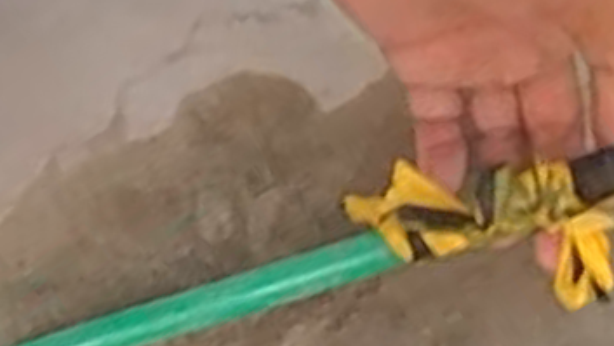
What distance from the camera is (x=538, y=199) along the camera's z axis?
0.447 meters

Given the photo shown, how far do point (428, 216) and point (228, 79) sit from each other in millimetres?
146

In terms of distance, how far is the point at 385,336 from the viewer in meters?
0.537

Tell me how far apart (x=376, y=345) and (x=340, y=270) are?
7.8 cm

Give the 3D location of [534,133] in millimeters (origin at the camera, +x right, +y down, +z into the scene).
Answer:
(90, -16, 488)

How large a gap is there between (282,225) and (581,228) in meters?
0.148

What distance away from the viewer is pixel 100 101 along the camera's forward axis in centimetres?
55.4

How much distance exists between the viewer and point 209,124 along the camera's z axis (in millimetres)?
555

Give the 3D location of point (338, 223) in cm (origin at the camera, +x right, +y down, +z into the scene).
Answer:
(1.4, 2.3, 55.0)

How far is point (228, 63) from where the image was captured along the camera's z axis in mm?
563

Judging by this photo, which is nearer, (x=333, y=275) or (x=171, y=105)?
(x=333, y=275)

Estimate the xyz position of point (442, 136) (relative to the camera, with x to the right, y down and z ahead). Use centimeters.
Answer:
(5.5, -1.5, 49.3)

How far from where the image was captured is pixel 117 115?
0.552 meters

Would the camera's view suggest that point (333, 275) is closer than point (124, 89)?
Yes

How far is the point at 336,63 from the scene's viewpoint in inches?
22.44

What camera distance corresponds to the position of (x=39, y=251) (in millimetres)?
533

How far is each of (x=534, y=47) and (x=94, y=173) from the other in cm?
20.4

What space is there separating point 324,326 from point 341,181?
0.221ft

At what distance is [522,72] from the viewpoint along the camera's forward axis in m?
0.479

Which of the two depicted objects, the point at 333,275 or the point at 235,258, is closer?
the point at 333,275

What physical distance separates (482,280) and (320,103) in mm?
110
